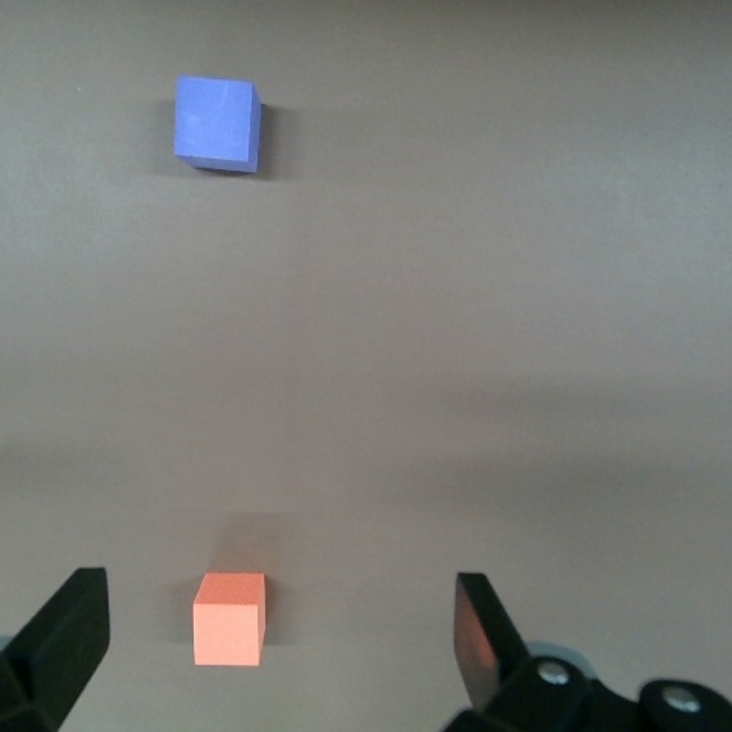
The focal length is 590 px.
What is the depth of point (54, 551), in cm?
59.6
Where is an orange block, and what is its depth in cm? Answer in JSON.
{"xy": [227, 606], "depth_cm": 54.4}
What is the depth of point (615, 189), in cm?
53.6
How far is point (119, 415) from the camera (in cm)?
57.1
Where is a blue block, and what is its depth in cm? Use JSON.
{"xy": [218, 110], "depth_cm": 46.8}
